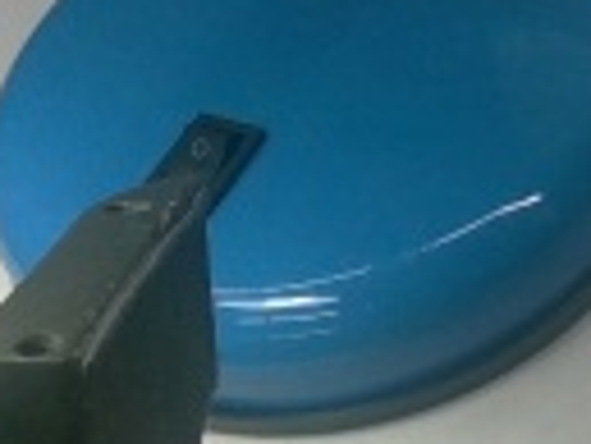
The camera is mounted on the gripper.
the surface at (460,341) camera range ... 0.16 metres.
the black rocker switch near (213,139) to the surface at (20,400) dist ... 0.11 metres.
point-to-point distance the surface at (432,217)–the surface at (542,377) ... 0.03 metres.
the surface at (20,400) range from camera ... 0.07 metres.
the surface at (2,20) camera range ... 0.27 metres.
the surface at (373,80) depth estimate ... 0.18 metres.
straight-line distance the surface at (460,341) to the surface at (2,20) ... 0.17 metres.
